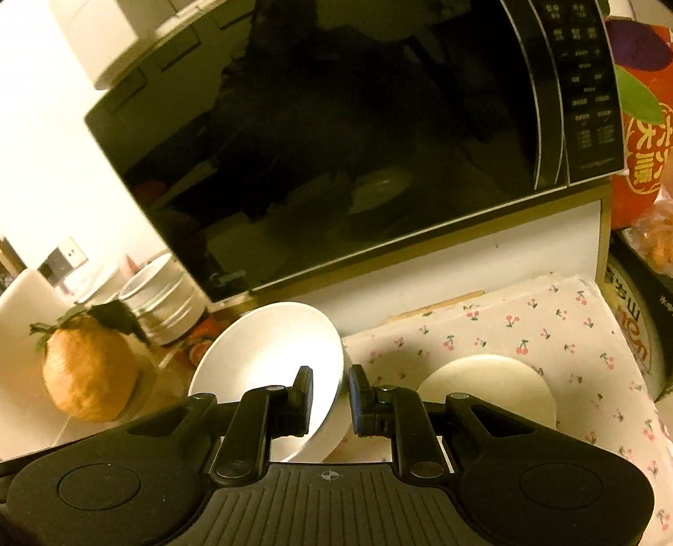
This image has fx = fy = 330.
Prompt: At what distance from the camera does the small white plate at (489, 387) appear?
Response: 23.6 centimeters

Prompt: At what distance from the camera does the cherry-print cloth at (551, 325) appear?
Response: 27.4 centimeters

Prompt: Tell me how far into the scene the white bowl at (263, 356) sits, measured from the camera.
Response: 20.1 centimeters

Prompt: which is deeper the spot at (91, 180) or the spot at (276, 412)
Response: the spot at (91, 180)

Prompt: Give me the depth of the spot at (156, 363).
Response: 30.2 centimeters

